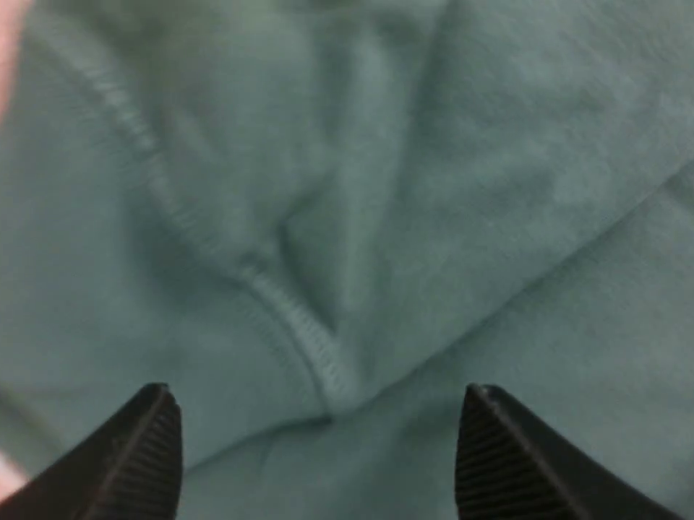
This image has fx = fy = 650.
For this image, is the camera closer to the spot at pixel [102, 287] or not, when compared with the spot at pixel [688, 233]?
no

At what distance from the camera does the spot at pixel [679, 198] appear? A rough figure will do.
around 11 cm

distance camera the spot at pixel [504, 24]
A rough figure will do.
around 11 cm

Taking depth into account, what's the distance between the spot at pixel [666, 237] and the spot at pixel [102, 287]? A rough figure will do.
around 11 cm

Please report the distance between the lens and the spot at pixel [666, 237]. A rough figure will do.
around 12 cm

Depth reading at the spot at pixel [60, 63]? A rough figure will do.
around 13 cm

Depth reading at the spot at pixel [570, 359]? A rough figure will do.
around 12 cm

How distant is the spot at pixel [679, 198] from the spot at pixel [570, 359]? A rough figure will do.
around 3 cm

